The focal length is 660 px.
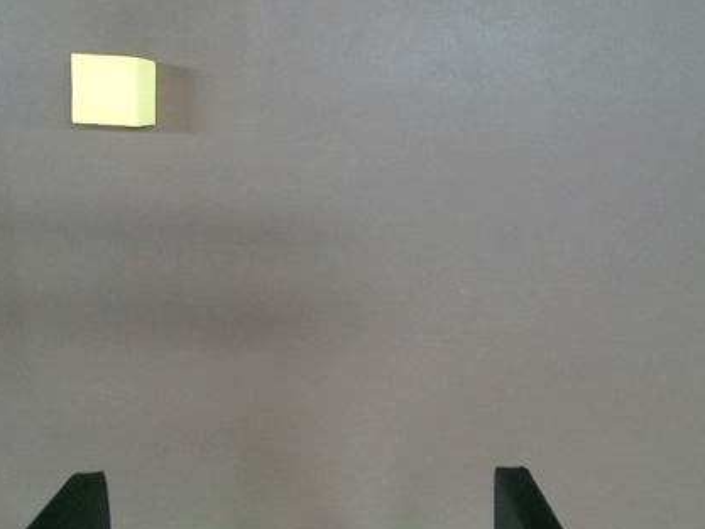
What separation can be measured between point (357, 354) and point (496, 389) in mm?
157

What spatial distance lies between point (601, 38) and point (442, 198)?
0.723 feet

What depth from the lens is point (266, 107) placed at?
65.0cm

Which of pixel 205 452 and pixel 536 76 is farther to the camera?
pixel 205 452

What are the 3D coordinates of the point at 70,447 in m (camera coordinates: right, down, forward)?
(-0.317, 0.205, 0.734)

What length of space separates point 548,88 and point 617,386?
0.331 m

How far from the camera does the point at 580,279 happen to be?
692 millimetres

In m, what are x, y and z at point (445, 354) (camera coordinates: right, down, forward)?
(0.100, 0.096, 0.711)

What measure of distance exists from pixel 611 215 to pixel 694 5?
0.714 feet

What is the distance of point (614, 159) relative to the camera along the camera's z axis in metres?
0.663

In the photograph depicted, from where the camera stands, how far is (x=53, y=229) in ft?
2.217

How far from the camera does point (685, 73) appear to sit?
0.644 meters

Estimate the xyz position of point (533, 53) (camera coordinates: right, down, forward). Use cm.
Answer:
(17.8, -20.9, 63.9)

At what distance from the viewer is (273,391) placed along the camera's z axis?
0.719 metres

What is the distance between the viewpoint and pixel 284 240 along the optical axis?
681mm

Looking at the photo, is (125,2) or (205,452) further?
(205,452)

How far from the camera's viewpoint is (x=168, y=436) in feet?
2.400

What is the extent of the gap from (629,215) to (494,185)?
0.477ft

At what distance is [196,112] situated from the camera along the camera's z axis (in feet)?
2.132

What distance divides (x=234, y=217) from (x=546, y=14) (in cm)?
37.1

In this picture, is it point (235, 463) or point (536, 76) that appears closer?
point (536, 76)
